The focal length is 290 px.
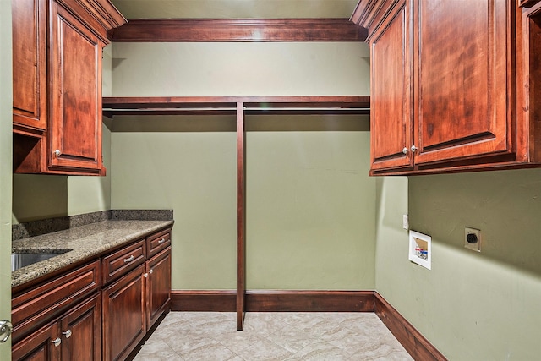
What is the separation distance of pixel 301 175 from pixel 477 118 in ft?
6.62

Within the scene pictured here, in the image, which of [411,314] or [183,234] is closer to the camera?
[411,314]

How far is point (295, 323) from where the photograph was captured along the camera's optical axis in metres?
2.75

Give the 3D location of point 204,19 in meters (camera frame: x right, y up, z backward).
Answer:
(-0.67, 1.64, -2.96)

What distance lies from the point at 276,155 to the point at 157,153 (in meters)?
1.25

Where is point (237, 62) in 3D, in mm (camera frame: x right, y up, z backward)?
(-348, 1226, -3045)

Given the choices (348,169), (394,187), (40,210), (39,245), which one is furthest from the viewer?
(348,169)

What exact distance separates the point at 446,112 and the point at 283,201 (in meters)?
1.96

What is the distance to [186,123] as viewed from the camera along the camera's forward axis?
306 cm

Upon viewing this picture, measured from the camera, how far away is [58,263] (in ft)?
4.49

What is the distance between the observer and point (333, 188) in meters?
3.07

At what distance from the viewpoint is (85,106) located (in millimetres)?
1965

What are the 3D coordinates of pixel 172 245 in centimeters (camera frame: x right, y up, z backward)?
(-102, -68, -305)

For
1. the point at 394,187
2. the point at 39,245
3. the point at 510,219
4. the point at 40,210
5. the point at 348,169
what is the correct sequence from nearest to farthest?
the point at 510,219 < the point at 39,245 < the point at 40,210 < the point at 394,187 < the point at 348,169

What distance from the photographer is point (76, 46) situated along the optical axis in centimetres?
187

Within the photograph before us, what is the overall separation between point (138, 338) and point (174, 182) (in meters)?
1.45

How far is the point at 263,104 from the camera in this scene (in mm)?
2664

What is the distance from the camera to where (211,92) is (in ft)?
9.97

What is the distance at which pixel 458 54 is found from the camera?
47.5 inches

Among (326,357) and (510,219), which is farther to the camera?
(326,357)

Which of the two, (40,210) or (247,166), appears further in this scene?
(247,166)

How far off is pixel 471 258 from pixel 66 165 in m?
2.43

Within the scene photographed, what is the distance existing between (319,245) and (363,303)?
0.74 meters
